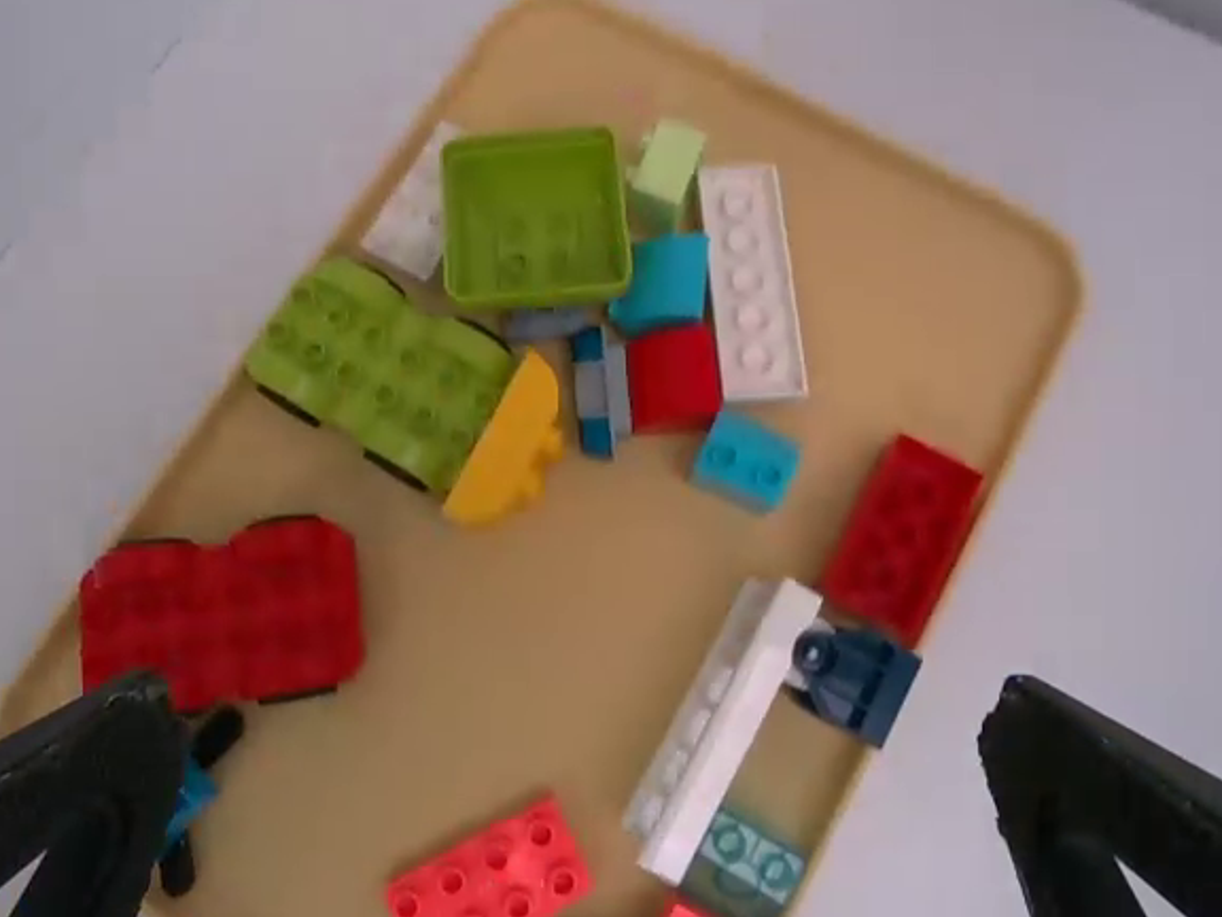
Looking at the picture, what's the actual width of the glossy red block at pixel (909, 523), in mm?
about 38 millimeters
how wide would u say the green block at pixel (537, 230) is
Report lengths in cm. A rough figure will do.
about 6 centimeters
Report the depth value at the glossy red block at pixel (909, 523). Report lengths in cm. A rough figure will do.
about 28 centimeters
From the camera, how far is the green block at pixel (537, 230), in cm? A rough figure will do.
about 31 centimeters
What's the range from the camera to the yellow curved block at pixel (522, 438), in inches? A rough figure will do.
about 11 inches
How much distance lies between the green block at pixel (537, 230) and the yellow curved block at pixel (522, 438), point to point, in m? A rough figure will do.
about 0.08 meters
